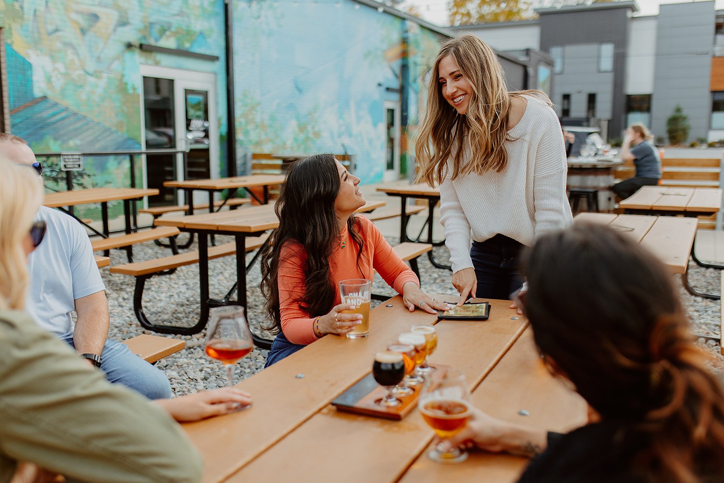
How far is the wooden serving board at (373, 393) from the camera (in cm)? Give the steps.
Opposite edges: (331, 403), (422, 383)
True size ≈ 21.1 cm
Apparent size = sqrt((422 - 331)^2 + (403 - 383)^2) = 93 px
Focal length ≈ 630 px
Distance = focal length * true size / apparent size = 630 * 21.1 / 93 = 142.9 cm
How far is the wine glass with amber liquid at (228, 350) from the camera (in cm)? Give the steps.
Opposite edges: (231, 305), (231, 386)
True size ≈ 18.5 cm
Apparent size = 386 - 305 = 81 px
Distance = focal length * true size / apparent size = 630 * 18.5 / 81 = 143.9 cm
